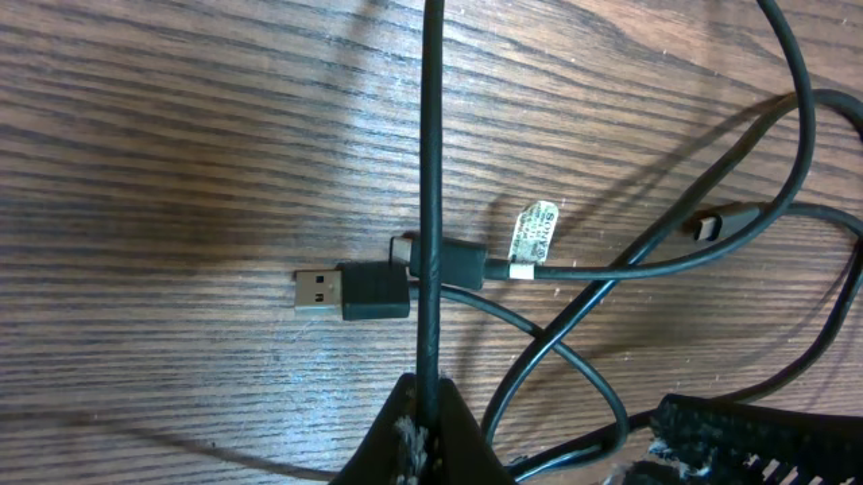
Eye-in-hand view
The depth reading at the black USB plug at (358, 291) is 0.12 m.
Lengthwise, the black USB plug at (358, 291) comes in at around 0.03 m.
